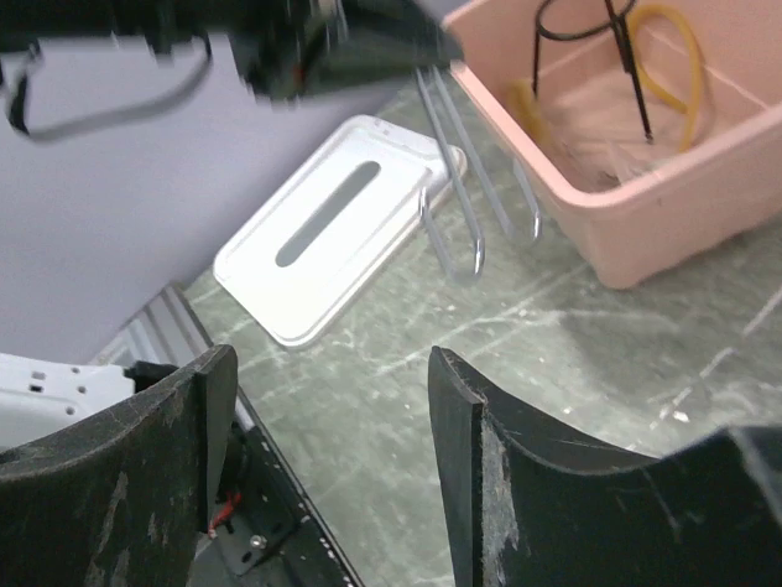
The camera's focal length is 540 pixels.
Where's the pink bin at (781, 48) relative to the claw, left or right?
Looks like right.
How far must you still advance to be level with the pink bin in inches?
Roughly 12in ahead of the tips.
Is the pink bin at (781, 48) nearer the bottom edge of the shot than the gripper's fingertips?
No.
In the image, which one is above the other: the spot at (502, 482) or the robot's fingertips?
The robot's fingertips appear above the spot at (502, 482) in the image.
